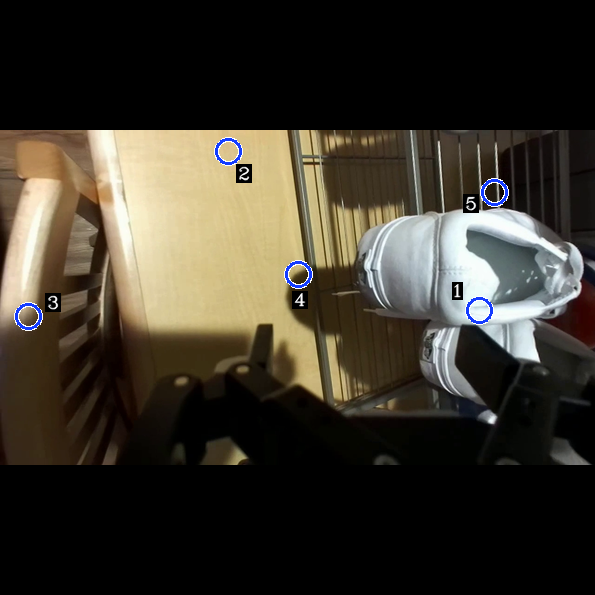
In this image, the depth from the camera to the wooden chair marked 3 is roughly 27.5 cm.
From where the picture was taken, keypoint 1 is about 23.7 cm away.
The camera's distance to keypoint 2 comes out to 45.2 cm.
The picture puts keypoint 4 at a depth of 51.7 cm.
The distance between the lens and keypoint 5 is 73.2 cm.
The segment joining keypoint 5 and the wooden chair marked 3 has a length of 82.0 cm.
